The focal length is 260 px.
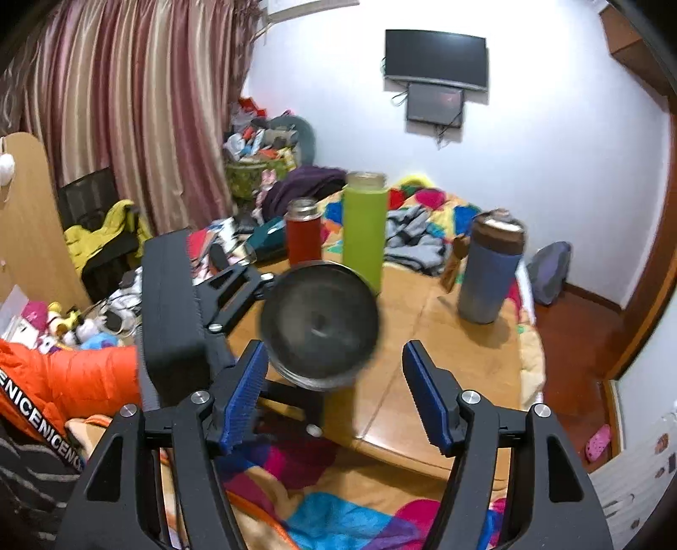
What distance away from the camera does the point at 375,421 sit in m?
0.224

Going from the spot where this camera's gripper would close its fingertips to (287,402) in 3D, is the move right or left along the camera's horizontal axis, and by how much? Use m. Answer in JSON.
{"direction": "left", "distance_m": 0.030}

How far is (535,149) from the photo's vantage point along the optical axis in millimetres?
1206

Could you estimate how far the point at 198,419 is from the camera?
0.062 m

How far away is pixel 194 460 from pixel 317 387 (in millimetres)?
109

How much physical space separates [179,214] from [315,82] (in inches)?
59.96

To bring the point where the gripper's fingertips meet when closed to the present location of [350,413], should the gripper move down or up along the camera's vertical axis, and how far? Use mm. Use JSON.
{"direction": "down", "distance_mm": 92}

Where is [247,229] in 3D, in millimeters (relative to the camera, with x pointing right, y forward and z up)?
(-337, 984, 206)

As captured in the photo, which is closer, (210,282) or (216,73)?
(210,282)

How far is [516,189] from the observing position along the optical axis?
1.431 m

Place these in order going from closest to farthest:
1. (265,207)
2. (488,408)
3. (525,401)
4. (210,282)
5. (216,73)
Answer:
(488,408) < (210,282) < (525,401) < (265,207) < (216,73)

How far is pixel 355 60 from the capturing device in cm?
146.4

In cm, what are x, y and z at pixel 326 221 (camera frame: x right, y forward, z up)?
(-2.1, 95.2, 22.4)

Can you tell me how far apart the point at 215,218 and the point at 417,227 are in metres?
1.737

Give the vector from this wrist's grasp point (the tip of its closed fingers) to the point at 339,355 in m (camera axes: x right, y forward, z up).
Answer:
(0.004, 0.043, -0.013)

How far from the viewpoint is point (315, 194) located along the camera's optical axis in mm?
1101

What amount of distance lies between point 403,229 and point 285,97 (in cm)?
190.5

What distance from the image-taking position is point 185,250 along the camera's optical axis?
116 millimetres

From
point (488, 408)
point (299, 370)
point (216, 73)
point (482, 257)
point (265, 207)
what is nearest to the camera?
point (488, 408)

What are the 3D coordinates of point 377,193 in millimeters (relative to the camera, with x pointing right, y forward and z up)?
(56, 314, 112)

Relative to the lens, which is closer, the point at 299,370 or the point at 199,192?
the point at 299,370

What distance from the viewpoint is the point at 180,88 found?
130.1 centimetres

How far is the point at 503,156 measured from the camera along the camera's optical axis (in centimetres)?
136.9

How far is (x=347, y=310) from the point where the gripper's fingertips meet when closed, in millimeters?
58

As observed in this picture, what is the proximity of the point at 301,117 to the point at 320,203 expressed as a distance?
139.6 cm

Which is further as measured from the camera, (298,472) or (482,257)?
(482,257)

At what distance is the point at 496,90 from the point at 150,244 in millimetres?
2025
